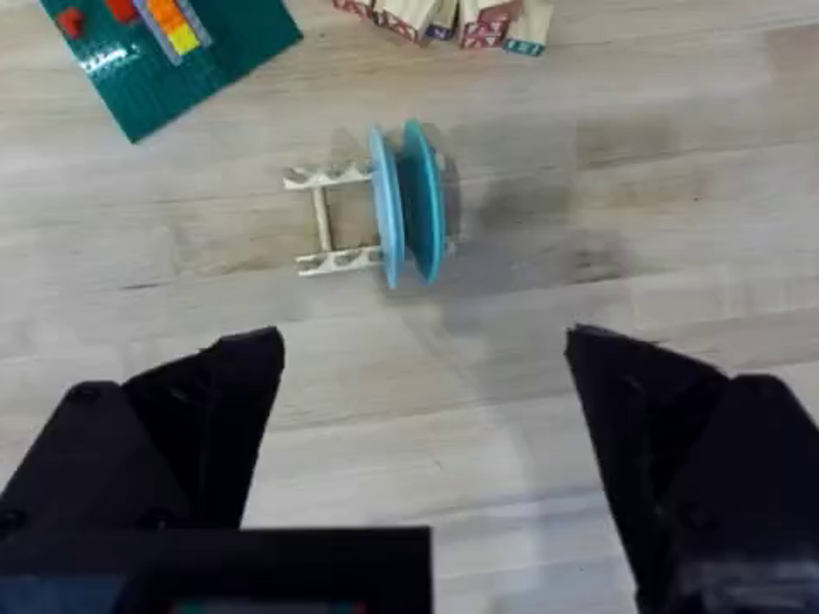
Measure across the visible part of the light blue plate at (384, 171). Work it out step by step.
Real size ~ 10.1 cm
Edge pixels: (380, 131), (396, 284)
Size in pixels = sqrt((396 - 380)**2 + (284 - 131)**2) = 154 px
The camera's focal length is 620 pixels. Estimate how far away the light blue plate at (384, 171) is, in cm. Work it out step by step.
Depth = focal length * real size / size in pixels = 620 * 10.1 / 154 = 40.7 cm
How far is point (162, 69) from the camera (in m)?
0.486
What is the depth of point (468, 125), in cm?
49.8
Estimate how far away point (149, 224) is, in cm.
50.0
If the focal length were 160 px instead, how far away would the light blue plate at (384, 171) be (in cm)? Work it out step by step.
Depth = focal length * real size / size in pixels = 160 * 10.1 / 154 = 10.5 cm
